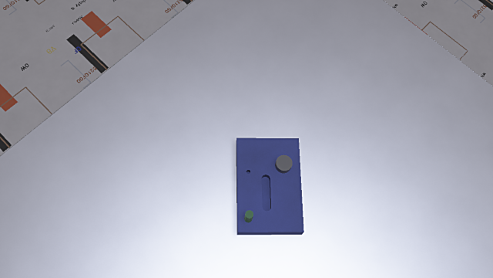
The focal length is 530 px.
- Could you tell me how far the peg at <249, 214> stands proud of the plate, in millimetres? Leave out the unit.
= 20
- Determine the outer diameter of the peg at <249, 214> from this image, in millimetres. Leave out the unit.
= 9
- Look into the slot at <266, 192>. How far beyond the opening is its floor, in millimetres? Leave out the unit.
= 8
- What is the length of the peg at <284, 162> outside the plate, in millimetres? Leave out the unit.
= 9
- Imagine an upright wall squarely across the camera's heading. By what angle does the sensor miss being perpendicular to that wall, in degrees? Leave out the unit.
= 22
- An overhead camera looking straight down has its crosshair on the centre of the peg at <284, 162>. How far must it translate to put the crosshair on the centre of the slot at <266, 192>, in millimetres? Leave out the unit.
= 37
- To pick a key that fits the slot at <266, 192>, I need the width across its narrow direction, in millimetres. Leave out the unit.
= 10
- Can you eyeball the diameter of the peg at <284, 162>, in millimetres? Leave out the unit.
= 18
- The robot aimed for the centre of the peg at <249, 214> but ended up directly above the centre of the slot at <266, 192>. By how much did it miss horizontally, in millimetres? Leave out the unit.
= 35
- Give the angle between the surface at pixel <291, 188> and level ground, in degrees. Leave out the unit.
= 0
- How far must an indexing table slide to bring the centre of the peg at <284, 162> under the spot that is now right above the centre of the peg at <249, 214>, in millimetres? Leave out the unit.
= 72
